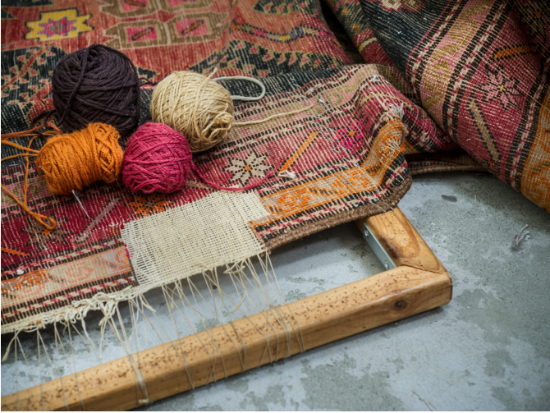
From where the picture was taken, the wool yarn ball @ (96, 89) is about 69.0cm away.
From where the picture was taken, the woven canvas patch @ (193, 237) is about 65.7cm away.
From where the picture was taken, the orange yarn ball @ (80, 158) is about 65.6cm away.
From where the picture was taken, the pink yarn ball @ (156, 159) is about 66.2cm away.
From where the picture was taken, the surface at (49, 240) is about 65.6cm away.
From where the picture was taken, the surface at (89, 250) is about 64.8cm away.
